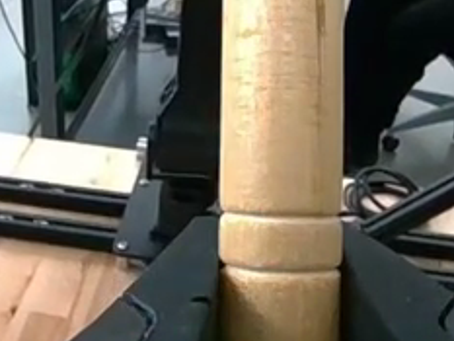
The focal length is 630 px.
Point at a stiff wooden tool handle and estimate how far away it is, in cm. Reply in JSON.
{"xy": [279, 232], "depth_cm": 9.0}
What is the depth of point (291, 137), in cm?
9.0
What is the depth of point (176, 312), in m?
0.072
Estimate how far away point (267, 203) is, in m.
0.090
